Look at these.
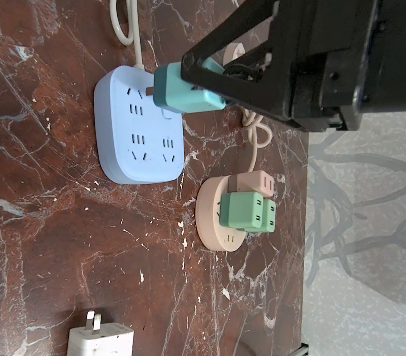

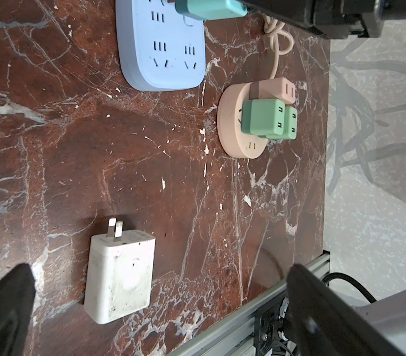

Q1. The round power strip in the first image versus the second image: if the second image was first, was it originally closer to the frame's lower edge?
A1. no

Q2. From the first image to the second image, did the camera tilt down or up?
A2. down

